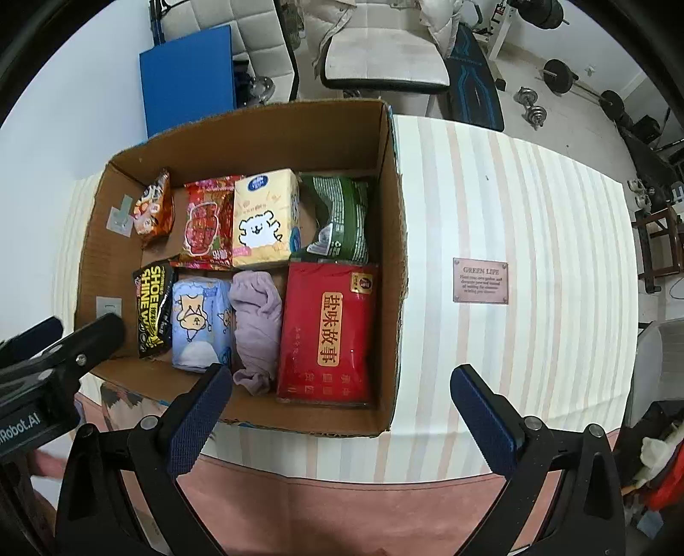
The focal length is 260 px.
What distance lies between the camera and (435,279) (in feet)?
0.853

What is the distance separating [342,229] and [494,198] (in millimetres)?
201

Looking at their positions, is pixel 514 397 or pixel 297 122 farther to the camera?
pixel 514 397

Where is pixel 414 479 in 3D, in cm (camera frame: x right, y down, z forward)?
(8.6, 22.4, 24.2)

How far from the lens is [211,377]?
8.8 cm

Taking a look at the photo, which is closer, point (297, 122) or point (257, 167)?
point (297, 122)

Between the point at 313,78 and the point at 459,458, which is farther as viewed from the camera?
the point at 313,78

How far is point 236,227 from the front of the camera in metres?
0.226

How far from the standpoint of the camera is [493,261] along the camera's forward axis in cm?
25.7

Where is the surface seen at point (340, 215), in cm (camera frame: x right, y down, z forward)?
(-0.1, -6.0, 20.7)

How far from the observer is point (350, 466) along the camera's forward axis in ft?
0.815

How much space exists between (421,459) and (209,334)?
26.8 cm

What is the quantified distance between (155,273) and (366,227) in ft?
0.798

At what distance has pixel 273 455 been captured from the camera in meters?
0.255

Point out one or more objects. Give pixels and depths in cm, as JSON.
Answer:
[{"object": "flat red pouch", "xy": [328, 334], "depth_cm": 19.0}, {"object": "small brown plaque", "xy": [481, 280], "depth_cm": 25.6}]

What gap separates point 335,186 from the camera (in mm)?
227

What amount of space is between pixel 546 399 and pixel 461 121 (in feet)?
3.733

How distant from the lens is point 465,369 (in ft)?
0.314
